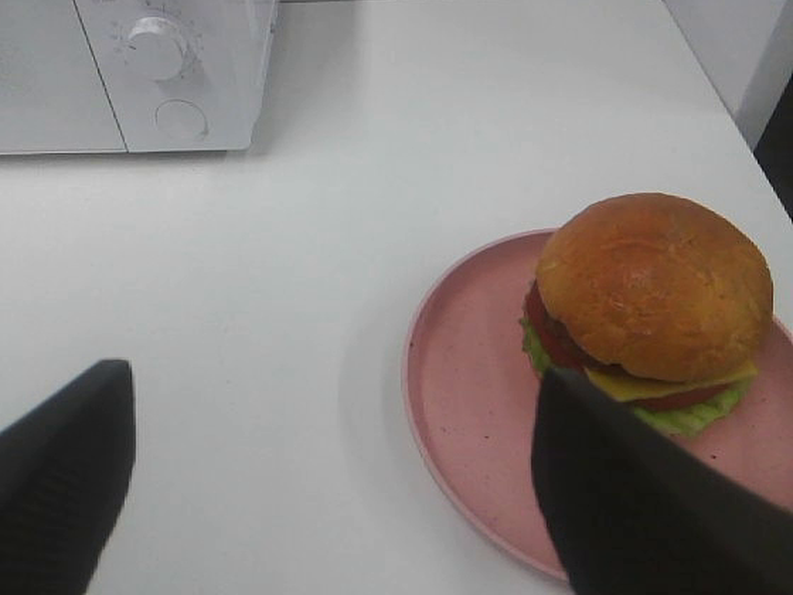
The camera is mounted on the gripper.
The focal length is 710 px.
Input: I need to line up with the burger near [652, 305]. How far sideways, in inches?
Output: Approximately 6 in right.
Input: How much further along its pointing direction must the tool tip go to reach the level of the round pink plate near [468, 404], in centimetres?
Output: 22 cm along the approach axis.
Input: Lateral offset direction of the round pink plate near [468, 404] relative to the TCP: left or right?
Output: I'd say right.
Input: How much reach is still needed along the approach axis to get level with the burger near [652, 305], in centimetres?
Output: It's 18 cm.
